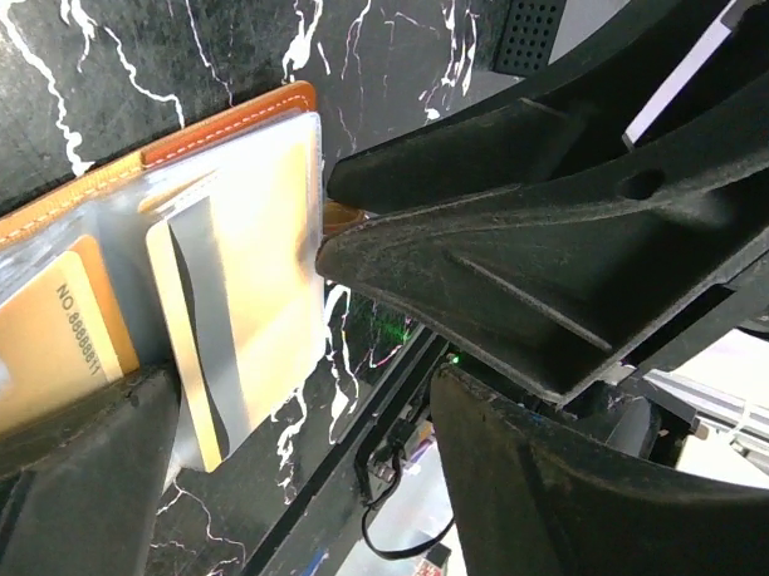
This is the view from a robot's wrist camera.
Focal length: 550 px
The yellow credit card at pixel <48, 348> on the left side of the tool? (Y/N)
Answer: Y
